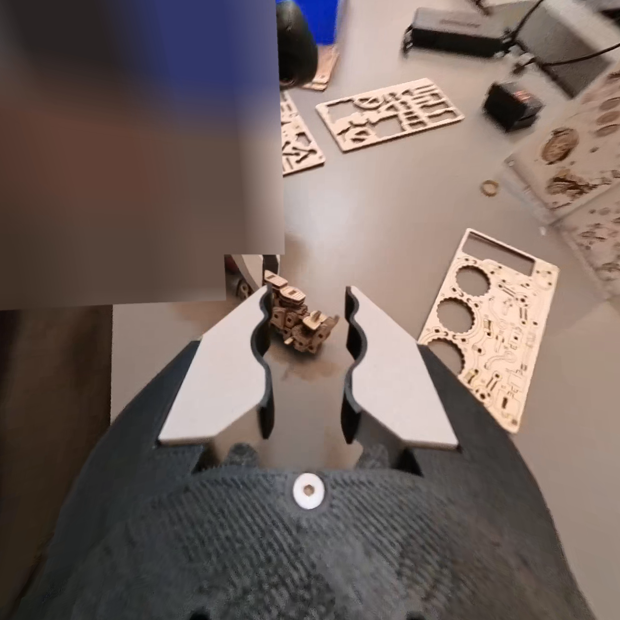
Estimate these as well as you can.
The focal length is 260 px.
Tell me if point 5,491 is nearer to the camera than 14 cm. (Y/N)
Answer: N
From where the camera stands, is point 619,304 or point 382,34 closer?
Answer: Pretty sure it's point 619,304.
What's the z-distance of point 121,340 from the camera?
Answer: I'd say 22.6 cm.
